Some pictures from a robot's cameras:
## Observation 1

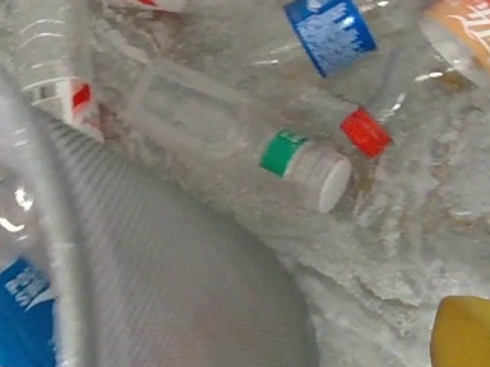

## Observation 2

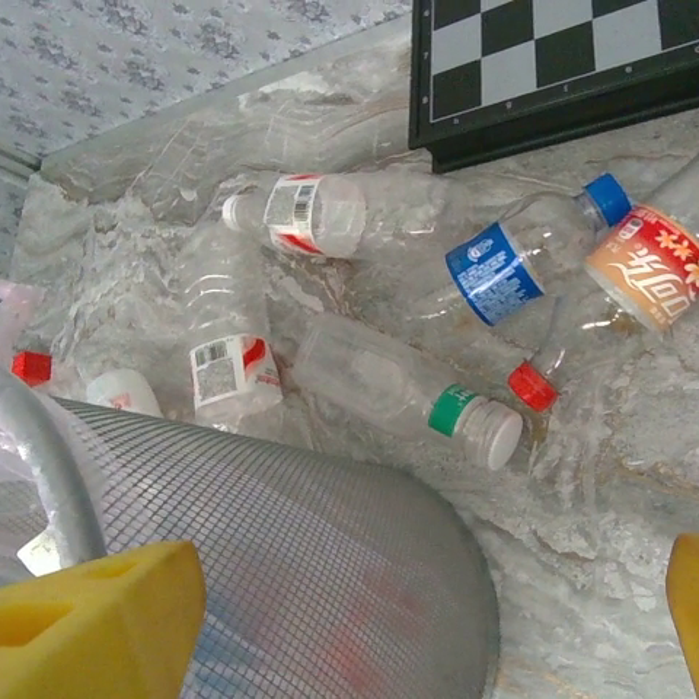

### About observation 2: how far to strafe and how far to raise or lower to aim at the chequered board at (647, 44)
13.5 cm to the right and 9.5 cm up

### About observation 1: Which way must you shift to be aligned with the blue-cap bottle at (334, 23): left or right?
right

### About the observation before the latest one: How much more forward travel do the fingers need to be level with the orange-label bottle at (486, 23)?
25.0 cm

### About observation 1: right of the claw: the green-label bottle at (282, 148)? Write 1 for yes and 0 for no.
1

